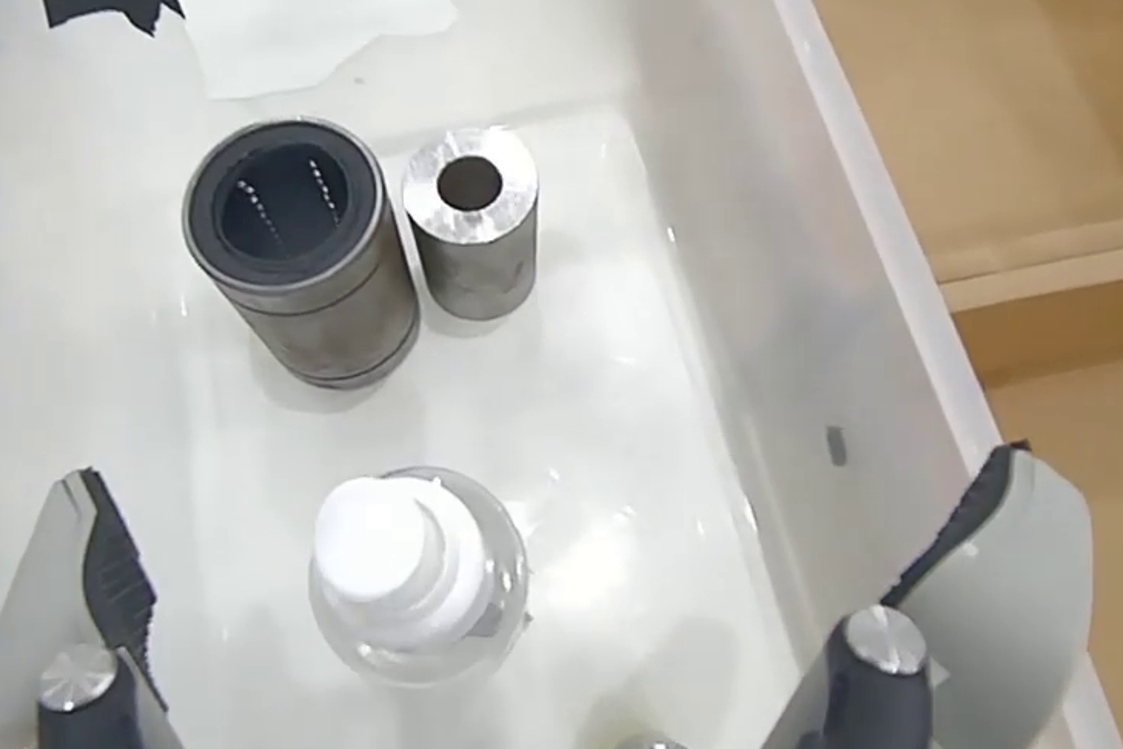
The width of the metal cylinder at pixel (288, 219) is 4.6 cm.
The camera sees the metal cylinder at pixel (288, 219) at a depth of 20.7 cm.
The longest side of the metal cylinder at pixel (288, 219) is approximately 7.8 cm.
